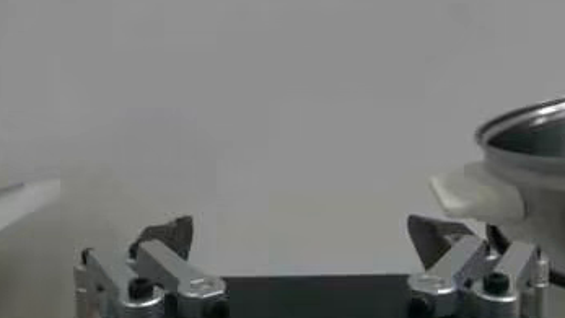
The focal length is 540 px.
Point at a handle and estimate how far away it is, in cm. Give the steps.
Location: (476, 194)
Endpoints: (444, 211), (509, 186)
Apparent span = sqrt((509 - 444)**2 + (211 - 186)**2) = 70 px
Real span ~ 4.2 cm
Depth = focal length * real span / apparent span = 540 * 4.2 / 70 = 32.4 cm
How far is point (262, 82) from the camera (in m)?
0.69
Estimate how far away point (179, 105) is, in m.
0.71
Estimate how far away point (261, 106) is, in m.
0.70
